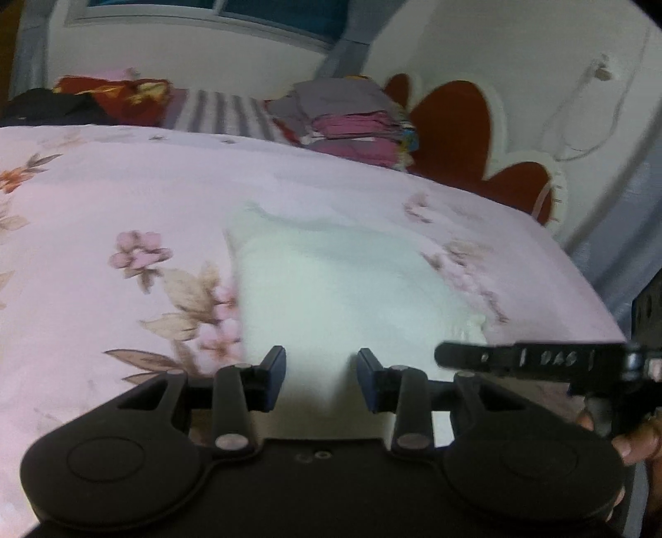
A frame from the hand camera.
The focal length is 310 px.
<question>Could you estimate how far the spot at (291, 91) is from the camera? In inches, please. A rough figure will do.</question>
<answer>57 in</answer>
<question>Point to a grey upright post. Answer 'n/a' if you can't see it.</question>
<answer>n/a</answer>
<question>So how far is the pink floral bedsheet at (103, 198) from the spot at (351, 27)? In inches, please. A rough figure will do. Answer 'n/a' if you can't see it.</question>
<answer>70 in</answer>
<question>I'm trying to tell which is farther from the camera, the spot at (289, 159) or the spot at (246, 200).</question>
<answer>the spot at (289, 159)</answer>
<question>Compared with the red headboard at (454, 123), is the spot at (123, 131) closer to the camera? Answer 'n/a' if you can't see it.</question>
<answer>yes</answer>
